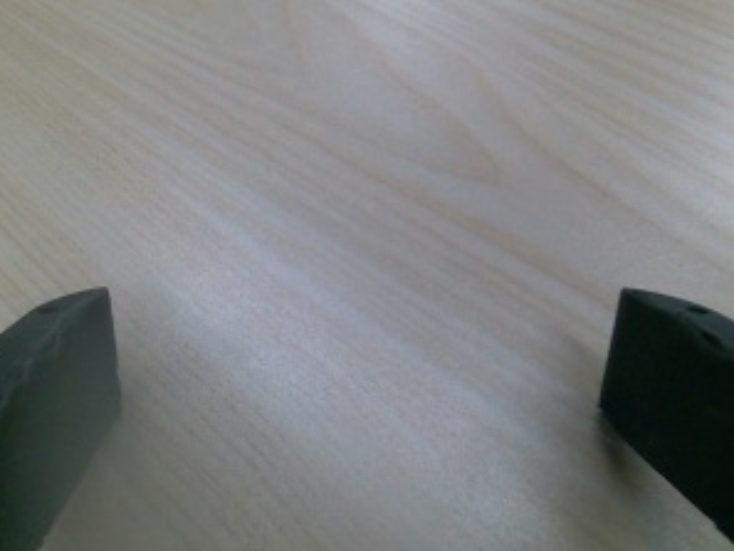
Give the 3D distance separating the spot at 196,137 and the spot at 705,480. Answer in centimeters. Format: JSON
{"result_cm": 12.1}
How far does the spot at 196,137 lie from the point of view of this shot in centimeters? Format: JSON
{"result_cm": 13.2}
Is the spot at 705,480 nearer the camera than the spot at 243,399 is? Format: JSON
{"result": true}
What's the camera depth reading for the spot at 70,389 in centimeters? Format: JSON
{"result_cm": 6.8}
How far is the spot at 263,16 from where the picture was taken in centimeters? Format: JSON
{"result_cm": 15.6}
Using depth, how far is the spot at 238,300 from the spot at 263,16 in centimeters? Format: JSON
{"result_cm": 9.3}
Taking the spot at 238,300 as the reference, how far behind it is the spot at 512,144 in depth in centimeters? Format: JSON
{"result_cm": 2.8}
